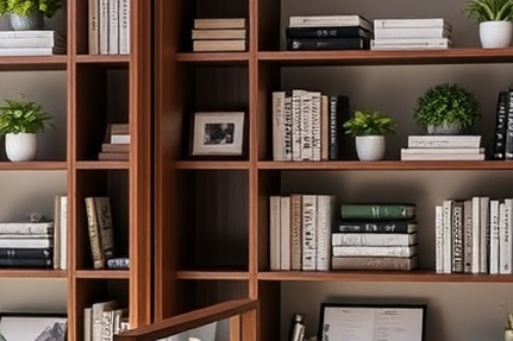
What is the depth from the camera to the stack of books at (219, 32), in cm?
608.2
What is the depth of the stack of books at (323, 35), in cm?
594.9
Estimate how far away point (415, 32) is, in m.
5.88
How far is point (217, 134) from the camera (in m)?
6.14
